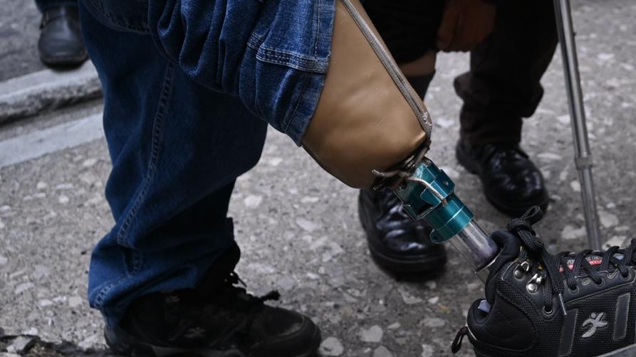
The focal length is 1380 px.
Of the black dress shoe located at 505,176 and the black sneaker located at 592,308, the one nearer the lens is the black sneaker.
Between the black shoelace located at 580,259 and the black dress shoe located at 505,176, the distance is 0.55 m.
